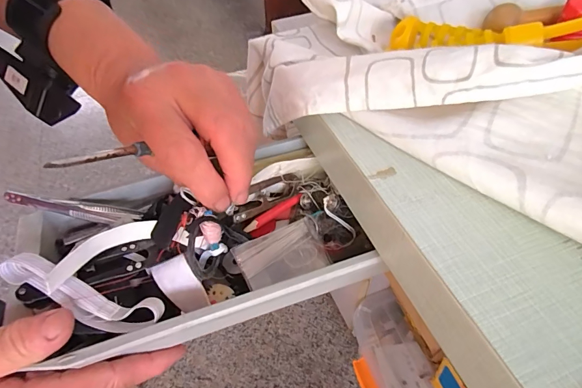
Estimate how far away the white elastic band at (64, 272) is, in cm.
21.4
